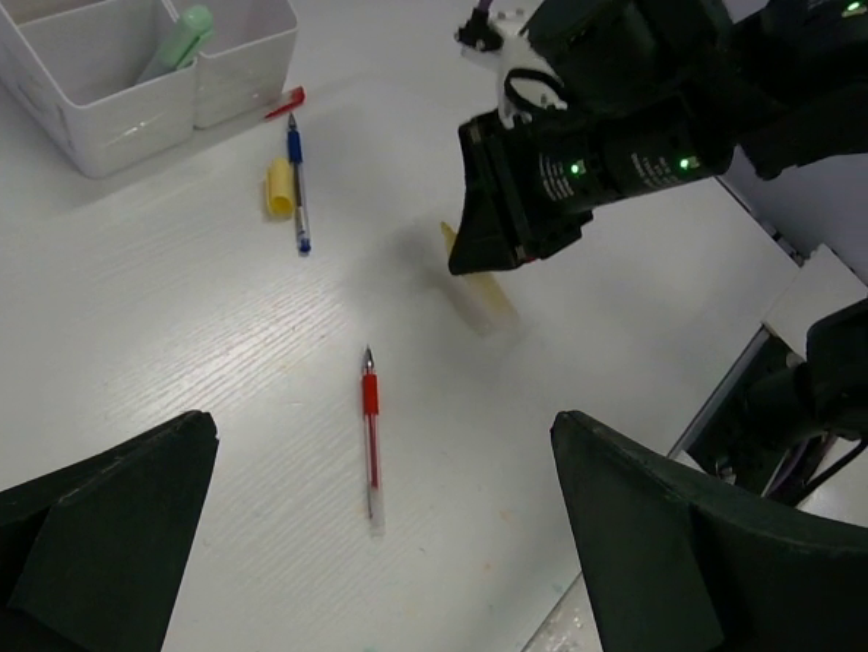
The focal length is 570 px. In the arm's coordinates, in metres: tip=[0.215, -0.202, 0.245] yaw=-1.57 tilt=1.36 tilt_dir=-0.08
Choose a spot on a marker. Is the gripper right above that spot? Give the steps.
Marker: at (190, 32)
Spot straight below the gripper: (273, 547)
Gap right in the picture: about -0.092 m
Gap up in the picture: about 0.289 m
Picture right, in the arm's axes = (cos(yaw), sin(yaw)) = (cos(-1.57), sin(-1.57)) = (0.001, -1.000)
Picture up, in the arm's axes = (-sin(yaw), cos(yaw)) = (1.000, 0.001)
Move = gap right * picture right + gap up * picture up = -0.092 * (0.001, -1.000) + 0.289 * (1.000, 0.001) = (0.289, 0.092) m
Target = tip + move = (0.215, -0.202) + (0.289, 0.092) = (0.504, -0.110) m
Distance to move = sqrt(0.289^2 + 0.092^2) = 0.303 m
Lined up (within 0.02 m)? 0.303 >= 0.02, so no
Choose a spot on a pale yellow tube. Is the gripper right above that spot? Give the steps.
Pale yellow tube: at (281, 196)
Spot straight below the gripper: (273, 547)
Gap right in the picture: about -0.020 m
Gap up in the picture: about 0.252 m
Picture right, in the arm's axes = (cos(yaw), sin(yaw)) = (cos(-1.57), sin(-1.57)) = (0.001, -1.000)
Picture up, in the arm's axes = (-sin(yaw), cos(yaw)) = (1.000, 0.001)
Move = gap right * picture right + gap up * picture up = -0.020 * (0.001, -1.000) + 0.252 * (1.000, 0.001) = (0.252, 0.020) m
Target = tip + move = (0.215, -0.202) + (0.252, 0.020) = (0.467, -0.182) m
Distance to move = sqrt(0.252^2 + 0.020^2) = 0.253 m
Lined up (within 0.02 m)? 0.253 >= 0.02, so no
